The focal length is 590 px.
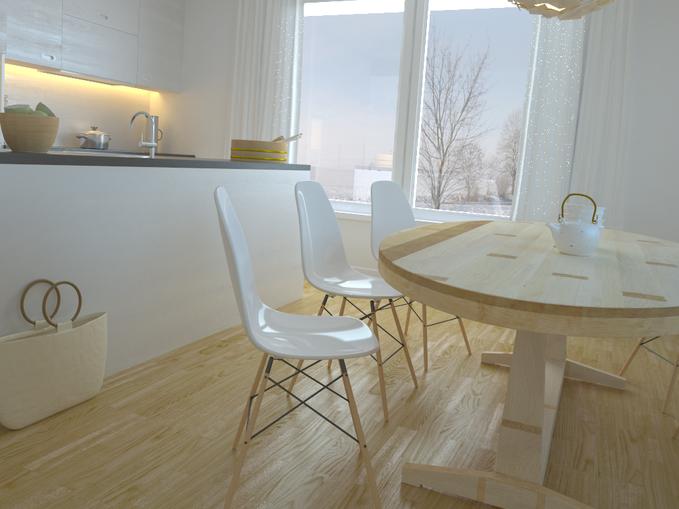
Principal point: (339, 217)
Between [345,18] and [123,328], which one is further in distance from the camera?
[345,18]

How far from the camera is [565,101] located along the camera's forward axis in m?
4.25

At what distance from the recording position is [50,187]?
7.16 ft

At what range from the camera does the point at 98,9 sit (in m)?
4.77

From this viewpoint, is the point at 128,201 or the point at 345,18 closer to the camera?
the point at 128,201

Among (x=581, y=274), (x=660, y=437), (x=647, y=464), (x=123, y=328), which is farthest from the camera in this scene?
(x=123, y=328)

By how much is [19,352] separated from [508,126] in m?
3.76

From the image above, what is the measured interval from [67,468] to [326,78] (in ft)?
13.2

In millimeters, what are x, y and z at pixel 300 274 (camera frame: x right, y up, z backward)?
(-273, -398, -4124)

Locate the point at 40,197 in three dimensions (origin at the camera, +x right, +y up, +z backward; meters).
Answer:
(-1.10, 0.07, -2.15)

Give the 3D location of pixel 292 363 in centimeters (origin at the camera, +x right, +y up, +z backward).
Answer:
(-23, -71, -285)

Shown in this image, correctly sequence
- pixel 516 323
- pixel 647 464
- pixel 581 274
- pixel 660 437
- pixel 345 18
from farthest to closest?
pixel 345 18, pixel 660 437, pixel 647 464, pixel 581 274, pixel 516 323

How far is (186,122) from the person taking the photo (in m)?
5.77

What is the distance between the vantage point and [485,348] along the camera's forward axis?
3.30 m

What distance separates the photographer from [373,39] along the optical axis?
503 cm

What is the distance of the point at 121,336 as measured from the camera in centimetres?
259

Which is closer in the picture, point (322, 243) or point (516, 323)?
point (516, 323)

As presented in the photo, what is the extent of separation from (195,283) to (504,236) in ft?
5.17

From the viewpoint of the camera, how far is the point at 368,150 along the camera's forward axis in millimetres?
5109

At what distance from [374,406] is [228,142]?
11.8ft

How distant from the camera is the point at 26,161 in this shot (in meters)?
2.08

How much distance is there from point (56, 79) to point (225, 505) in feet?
14.3

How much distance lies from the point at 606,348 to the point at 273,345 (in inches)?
99.5
